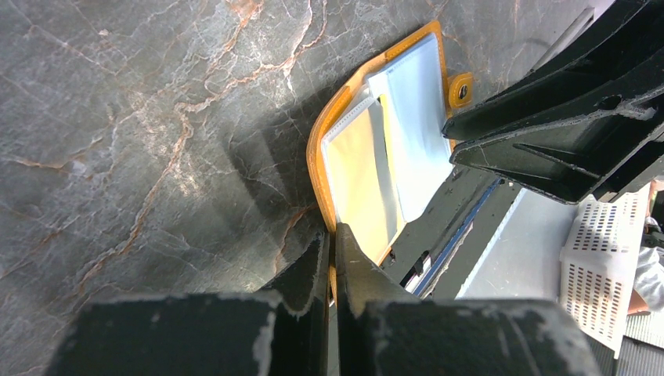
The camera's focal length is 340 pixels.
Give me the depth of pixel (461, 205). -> approx. 287 millimeters
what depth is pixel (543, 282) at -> approx. 560 millimeters
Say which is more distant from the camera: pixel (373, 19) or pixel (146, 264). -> pixel (373, 19)
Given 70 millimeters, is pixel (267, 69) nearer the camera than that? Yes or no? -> no
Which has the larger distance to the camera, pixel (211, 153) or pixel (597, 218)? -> pixel (597, 218)
